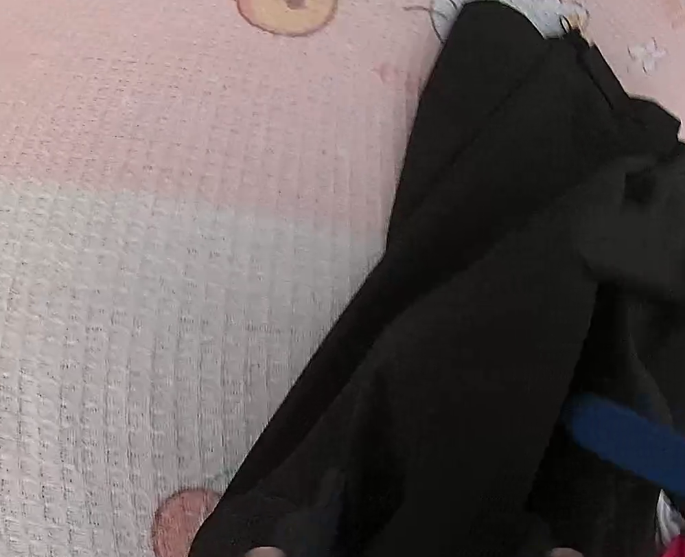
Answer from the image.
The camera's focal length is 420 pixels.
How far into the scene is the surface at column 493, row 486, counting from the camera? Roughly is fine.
That's 9 centimetres.

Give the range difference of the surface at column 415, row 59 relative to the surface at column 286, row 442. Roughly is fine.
The surface at column 415, row 59 is farther by 11 centimetres.

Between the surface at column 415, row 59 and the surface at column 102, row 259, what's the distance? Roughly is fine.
They're about 23 centimetres apart.

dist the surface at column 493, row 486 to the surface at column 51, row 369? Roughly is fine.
The distance is about 16 centimetres.

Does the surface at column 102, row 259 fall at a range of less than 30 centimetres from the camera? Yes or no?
Yes.

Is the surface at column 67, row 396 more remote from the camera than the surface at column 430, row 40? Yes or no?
No.

